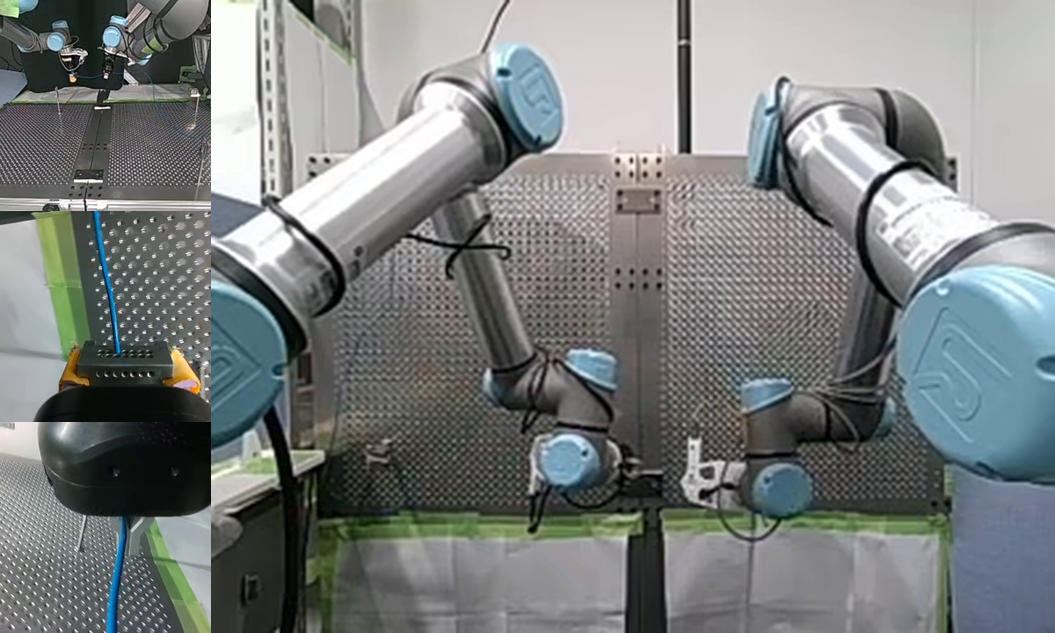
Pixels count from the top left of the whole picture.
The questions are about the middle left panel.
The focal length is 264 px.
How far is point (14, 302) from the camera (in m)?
0.402
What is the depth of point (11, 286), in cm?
39.4
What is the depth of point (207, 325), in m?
0.328
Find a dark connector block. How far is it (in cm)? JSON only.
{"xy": [125, 358], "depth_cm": 12.3}
